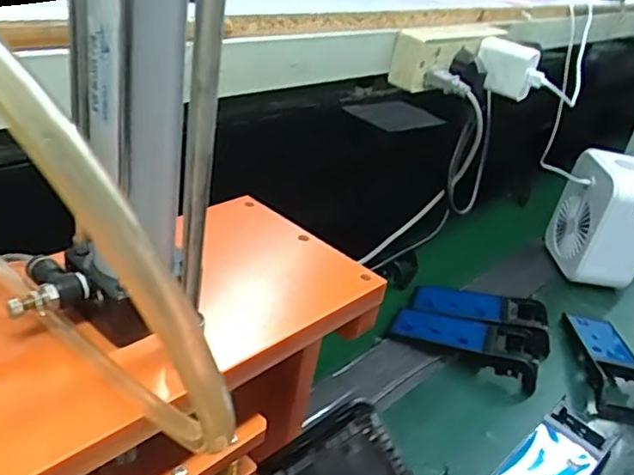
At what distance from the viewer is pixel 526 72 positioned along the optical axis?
661 mm

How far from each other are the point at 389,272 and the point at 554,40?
450 mm

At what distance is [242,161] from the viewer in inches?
78.02

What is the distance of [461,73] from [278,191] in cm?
140.1

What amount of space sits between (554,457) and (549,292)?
51.8cm

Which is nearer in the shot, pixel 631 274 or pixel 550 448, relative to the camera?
pixel 550 448

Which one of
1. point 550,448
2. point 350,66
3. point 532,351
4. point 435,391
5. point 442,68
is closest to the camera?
point 350,66

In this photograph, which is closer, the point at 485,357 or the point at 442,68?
the point at 442,68

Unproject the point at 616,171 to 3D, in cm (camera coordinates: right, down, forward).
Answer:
(60.3, -13.3, 123.7)

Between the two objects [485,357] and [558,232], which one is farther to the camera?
[558,232]

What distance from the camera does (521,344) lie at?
0.926 metres

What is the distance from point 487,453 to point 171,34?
2.146 ft

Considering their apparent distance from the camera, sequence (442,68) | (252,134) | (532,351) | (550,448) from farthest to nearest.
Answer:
(252,134)
(532,351)
(550,448)
(442,68)

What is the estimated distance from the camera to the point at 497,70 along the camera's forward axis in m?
0.682

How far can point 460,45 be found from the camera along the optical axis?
2.092 feet

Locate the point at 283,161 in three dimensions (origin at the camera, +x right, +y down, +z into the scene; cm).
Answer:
(-11.0, -24.9, 200.3)

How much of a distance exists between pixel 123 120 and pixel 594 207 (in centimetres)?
117.4

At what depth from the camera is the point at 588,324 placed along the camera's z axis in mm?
1035

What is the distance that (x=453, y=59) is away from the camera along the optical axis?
0.632 meters

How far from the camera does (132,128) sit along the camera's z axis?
231mm

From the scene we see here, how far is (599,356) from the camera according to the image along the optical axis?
95.6cm

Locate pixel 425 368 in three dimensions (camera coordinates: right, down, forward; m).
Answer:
(0.151, 0.183, 0.856)

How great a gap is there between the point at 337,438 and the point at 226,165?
5.455 ft
